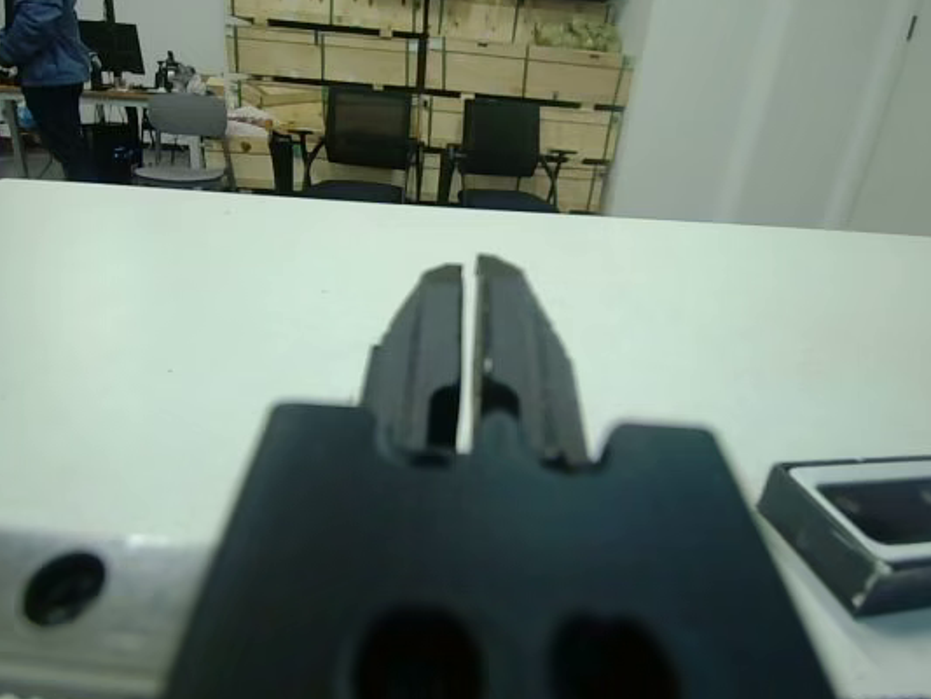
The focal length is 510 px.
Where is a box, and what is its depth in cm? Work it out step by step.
Position in the image: (839, 549)
Edge pixels: (901, 458), (908, 608)
Apparent span = sqrt((908 - 901)^2 + (608 - 458)^2) = 150 px
True span ≈ 5.9 cm
Distance = focal length * true span / apparent span = 510 * 5.9 / 150 = 20.1 cm
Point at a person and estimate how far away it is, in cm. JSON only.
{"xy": [35, 39], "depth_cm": 210.8}
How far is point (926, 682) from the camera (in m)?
0.163
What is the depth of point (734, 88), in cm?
287.1
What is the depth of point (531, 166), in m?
3.190
